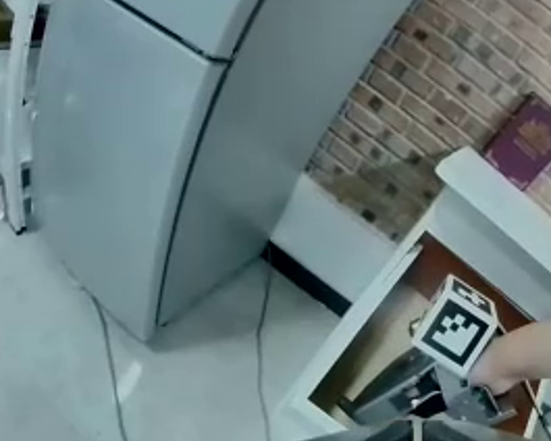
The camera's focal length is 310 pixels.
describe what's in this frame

A tilted view of a grey fridge beside a brick-patterned wall, with a hand and a marker cube on a device over an open drawer at lower right and cables on the pale floor.

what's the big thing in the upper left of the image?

That's a grey refrigerator with two doors.

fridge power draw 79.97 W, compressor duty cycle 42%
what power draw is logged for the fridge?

79.97 W

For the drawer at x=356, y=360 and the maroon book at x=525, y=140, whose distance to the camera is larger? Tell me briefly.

The maroon book.

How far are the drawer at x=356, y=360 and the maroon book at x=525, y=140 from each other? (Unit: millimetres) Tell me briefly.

About 685 millimeters apart.

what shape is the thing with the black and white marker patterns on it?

It's a cube.

